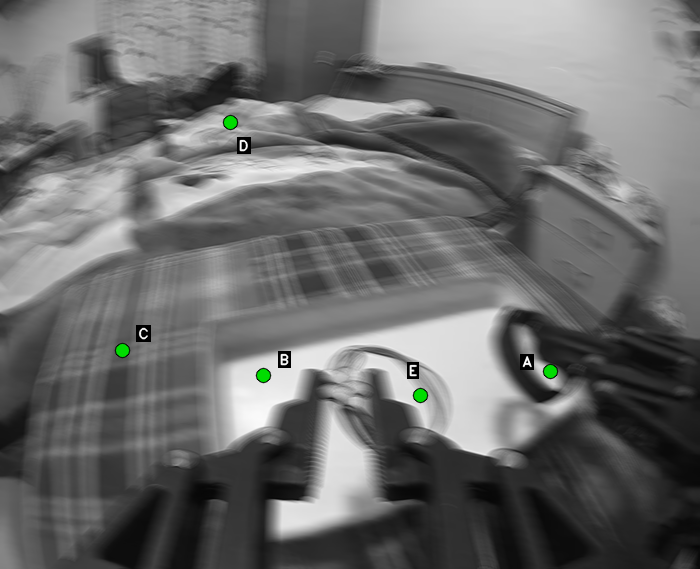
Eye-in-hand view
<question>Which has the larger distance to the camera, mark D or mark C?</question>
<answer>Mark D is further away.</answer>
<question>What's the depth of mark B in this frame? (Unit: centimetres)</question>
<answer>I'd estimate 20.6 cm.</answer>
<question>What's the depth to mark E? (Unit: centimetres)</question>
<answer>Its depth is about 20.3 cm.</answer>
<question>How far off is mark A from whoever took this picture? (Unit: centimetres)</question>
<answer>Its depth is about 22.5 cm.</answer>
